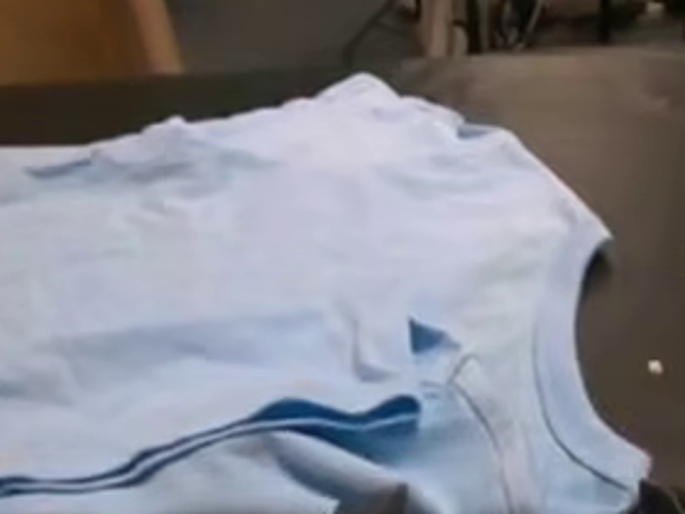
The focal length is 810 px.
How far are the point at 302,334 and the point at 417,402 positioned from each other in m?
0.07

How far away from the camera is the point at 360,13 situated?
3936 millimetres

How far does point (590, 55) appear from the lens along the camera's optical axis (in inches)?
23.10

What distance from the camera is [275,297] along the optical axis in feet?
1.16

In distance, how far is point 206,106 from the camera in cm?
58.5

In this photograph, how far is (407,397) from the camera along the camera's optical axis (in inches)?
10.94

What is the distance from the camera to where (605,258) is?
35.5 cm

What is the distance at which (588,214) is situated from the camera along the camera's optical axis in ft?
1.23

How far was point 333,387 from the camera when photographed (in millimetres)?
286

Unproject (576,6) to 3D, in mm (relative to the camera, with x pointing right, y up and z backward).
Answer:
(1048, 1125, -3563)

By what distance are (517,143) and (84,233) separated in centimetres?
23.4

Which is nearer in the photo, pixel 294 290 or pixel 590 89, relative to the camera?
pixel 294 290

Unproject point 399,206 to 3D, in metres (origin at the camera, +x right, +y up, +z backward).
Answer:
(0.030, 0.025, -0.414)

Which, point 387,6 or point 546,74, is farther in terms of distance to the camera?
point 387,6

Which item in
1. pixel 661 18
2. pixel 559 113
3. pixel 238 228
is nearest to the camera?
pixel 238 228

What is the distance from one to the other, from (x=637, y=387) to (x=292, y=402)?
12.3cm

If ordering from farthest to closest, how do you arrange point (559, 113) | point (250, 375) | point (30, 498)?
1. point (559, 113)
2. point (250, 375)
3. point (30, 498)

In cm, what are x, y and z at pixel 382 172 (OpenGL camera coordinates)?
(2.3, 4.6, -44.7)

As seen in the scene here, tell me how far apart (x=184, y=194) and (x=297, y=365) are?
18.2 cm

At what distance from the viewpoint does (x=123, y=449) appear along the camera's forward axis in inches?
11.08

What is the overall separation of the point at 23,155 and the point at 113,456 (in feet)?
0.97

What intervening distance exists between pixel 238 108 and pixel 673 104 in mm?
289

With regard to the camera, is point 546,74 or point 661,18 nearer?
point 546,74
